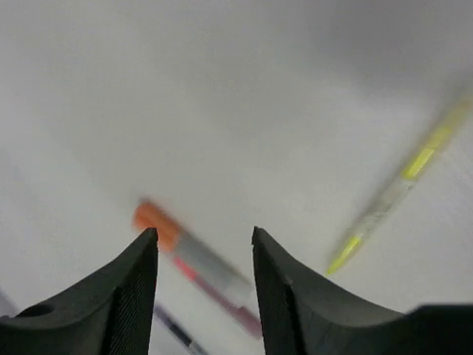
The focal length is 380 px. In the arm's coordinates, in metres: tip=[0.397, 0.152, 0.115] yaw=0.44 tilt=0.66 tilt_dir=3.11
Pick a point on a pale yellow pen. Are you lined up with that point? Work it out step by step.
Pale yellow pen: pixel (454, 117)
Going straight down, the gripper lands at: (304, 139)
Error right in the picture ≈ 0.068 m
Error up in the picture ≈ 0.029 m
Picture right, in the arm's axes = (cos(yaw), sin(yaw)) = (cos(0.44), sin(0.44)) = (0.905, 0.426)
Picture up, in the arm's axes = (-sin(yaw), cos(yaw)) = (-0.426, 0.905)
Move = error right × picture right + error up × picture up = 0.068 × (0.905, 0.426) + 0.029 × (-0.426, 0.905) = (0.049, 0.055) m
Goal = tip + move = (0.397, 0.152) + (0.049, 0.055) = (0.446, 0.207) m
Distance to move = √(0.049² + 0.055²) = 0.074 m
Lined up (within 0.02 m)? 0.074 ≥ 0.02, so no
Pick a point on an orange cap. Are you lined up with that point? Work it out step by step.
Orange cap: pixel (147, 217)
Going straight down, the gripper lands at: (304, 139)
Error right in the picture ≈ -0.117 m
Error up in the picture ≈ -0.099 m
Picture right, in the arm's axes = (cos(yaw), sin(yaw)) = (cos(0.44), sin(0.44)) = (0.905, 0.426)
Picture up, in the arm's axes = (-sin(yaw), cos(yaw)) = (-0.426, 0.905)
Move = error right × picture right + error up × picture up = -0.117 × (0.905, 0.426) + (-0.099) × (-0.426, 0.905) = (-0.064, -0.139) m
Goal = tip + move = (0.397, 0.152) + (-0.064, -0.139) = (0.333, 0.013) m
Distance to move = √((-0.064)² + (-0.139)²) = 0.153 m
Lined up (within 0.02 m)? 0.153 ≥ 0.02, so no
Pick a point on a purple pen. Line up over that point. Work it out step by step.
Purple pen: pixel (197, 351)
Going straight down, the gripper lands at: (304, 139)
Error right in the picture ≈ -0.082 m
Error up in the picture ≈ -0.274 m
Picture right, in the arm's axes = (cos(yaw), sin(yaw)) = (cos(0.44), sin(0.44)) = (0.905, 0.426)
Picture up, in the arm's axes = (-sin(yaw), cos(yaw)) = (-0.426, 0.905)
Move = error right × picture right + error up × picture up = -0.082 × (0.905, 0.426) + (-0.274) × (-0.426, 0.905) = (0.043, -0.283) m
Goal = tip + move = (0.397, 0.152) + (0.043, -0.283) = (0.440, -0.131) m
Distance to move = √(0.043² + (-0.283)²) = 0.286 m
Already lined up (within 0.02 m)? 0.286 ≥ 0.02, so no
